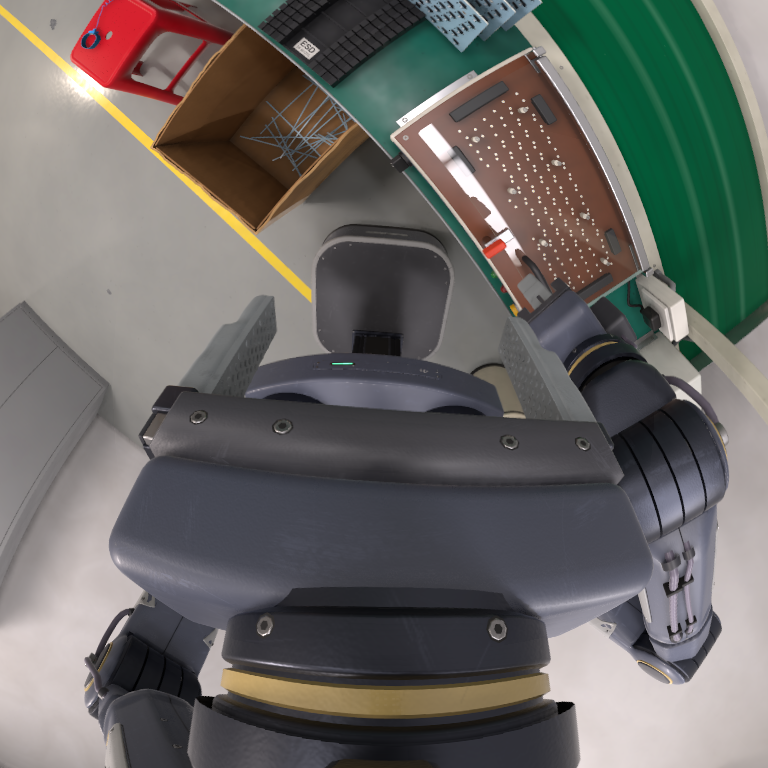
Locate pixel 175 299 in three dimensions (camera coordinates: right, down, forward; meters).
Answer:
(-0.986, -0.400, 1.393)

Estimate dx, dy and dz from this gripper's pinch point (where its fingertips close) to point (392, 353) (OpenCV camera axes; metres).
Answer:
(0.025, -0.071, 0.971)

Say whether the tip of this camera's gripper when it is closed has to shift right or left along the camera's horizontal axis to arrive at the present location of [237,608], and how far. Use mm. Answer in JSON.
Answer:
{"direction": "left", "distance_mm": 27}

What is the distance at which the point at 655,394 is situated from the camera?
0.164 m

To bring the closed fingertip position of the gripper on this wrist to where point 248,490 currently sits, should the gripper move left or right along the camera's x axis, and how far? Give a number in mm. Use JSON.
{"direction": "left", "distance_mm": 28}

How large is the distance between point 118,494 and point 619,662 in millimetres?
2848

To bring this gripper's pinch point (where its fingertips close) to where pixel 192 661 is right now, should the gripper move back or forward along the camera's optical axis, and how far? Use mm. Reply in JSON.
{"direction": "forward", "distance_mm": 53}

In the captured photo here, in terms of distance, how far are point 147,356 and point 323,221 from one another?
48.98 inches

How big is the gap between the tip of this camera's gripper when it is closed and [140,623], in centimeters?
33.8

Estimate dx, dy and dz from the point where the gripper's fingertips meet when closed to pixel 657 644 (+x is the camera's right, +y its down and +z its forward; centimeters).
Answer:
(25.3, 27.3, 2.1)

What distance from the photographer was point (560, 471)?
6.8cm

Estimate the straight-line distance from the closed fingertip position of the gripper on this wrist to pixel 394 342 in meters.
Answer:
1.043

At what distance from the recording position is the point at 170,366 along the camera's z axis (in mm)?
1641

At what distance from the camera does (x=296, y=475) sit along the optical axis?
6.3 centimetres

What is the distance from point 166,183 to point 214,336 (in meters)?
1.484

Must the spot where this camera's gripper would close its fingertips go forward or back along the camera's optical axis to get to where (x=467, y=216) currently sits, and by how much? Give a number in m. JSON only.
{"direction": "forward", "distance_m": 0.270}

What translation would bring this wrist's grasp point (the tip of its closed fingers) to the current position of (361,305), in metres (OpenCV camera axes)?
(-0.080, -0.238, 0.991)

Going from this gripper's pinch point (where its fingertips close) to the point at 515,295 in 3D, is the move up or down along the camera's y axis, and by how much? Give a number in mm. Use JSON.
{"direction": "up", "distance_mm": 109}

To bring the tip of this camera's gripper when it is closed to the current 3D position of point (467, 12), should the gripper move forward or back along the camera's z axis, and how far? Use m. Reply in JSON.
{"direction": "forward", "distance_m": 0.061}

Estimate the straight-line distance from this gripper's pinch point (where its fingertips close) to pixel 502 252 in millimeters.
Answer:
381
